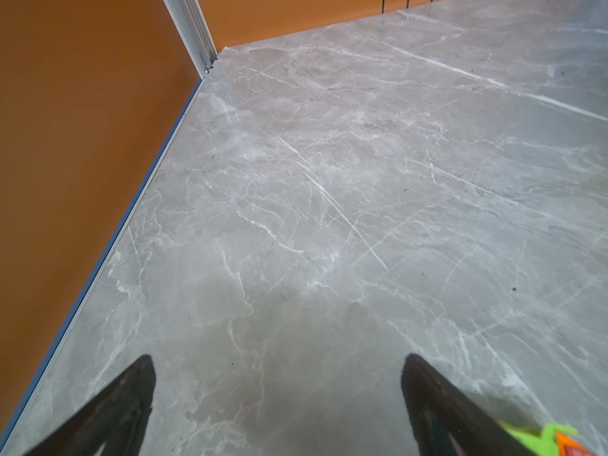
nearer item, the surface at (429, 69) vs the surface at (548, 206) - the surface at (548, 206)
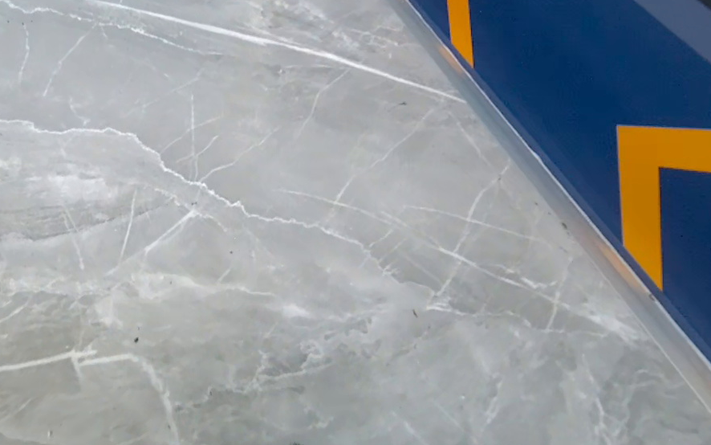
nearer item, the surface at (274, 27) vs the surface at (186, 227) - the surface at (186, 227)
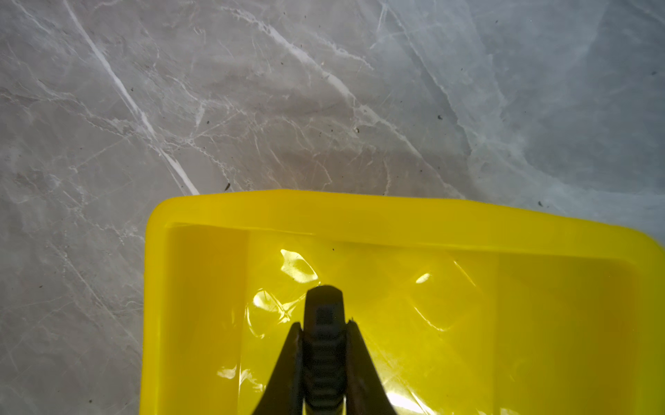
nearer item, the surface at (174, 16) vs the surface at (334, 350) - the surface at (334, 350)
